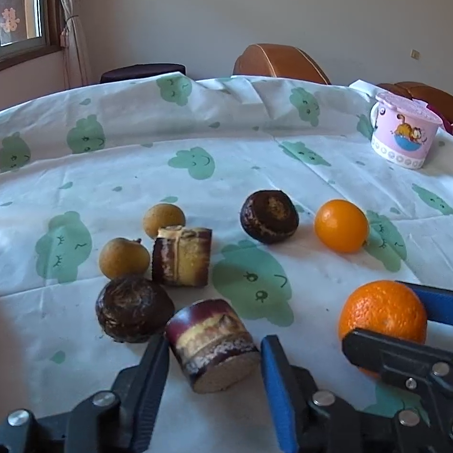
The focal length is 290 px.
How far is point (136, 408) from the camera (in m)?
0.07
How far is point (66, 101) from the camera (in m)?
0.27
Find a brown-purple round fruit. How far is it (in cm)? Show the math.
Position in the image: (268, 214)
Edges: (255, 192), (281, 241)
Size in the image = √((281 − 255)² + (241 − 192)²) = 55 px
Physical size ≈ 3.6 cm
Distance = focal length × physical size / size in the image = 290 × 3.6 / 55 = 19.0 cm
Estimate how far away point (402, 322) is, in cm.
10.8
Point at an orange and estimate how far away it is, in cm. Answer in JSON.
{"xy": [342, 229], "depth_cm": 17.6}
